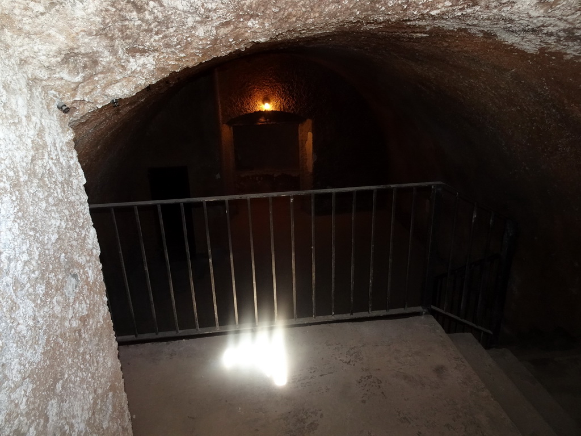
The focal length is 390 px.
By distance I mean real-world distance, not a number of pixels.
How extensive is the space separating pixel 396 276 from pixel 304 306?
1.65m

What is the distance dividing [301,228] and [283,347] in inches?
192

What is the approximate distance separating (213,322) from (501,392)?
3195 millimetres

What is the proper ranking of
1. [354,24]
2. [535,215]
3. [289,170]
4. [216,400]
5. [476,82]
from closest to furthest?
[354,24] → [216,400] → [476,82] → [535,215] → [289,170]

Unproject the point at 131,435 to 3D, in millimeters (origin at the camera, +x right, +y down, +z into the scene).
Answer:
(-760, 1039, 1838)

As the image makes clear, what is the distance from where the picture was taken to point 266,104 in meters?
7.46

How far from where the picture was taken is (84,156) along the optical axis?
2.84 m

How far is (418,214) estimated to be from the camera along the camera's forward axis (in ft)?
22.9

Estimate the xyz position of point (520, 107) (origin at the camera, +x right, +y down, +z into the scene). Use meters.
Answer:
(1.68, -0.81, 2.81)

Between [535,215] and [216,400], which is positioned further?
[535,215]

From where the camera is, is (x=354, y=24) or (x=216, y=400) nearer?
(x=354, y=24)

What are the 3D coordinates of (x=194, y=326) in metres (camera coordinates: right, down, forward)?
(-1.16, 1.31, 4.66)

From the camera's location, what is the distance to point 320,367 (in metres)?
2.54

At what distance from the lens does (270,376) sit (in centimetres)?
249

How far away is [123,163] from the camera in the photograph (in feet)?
15.0

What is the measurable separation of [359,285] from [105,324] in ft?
14.0

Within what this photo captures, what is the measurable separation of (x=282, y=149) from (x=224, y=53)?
9459 millimetres

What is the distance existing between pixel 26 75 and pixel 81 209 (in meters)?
0.50

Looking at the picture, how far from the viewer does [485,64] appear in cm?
242

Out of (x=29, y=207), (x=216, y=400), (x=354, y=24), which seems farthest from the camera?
(x=216, y=400)

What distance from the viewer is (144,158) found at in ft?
17.3

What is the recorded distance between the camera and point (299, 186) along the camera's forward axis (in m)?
9.92

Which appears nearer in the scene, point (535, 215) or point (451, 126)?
point (535, 215)
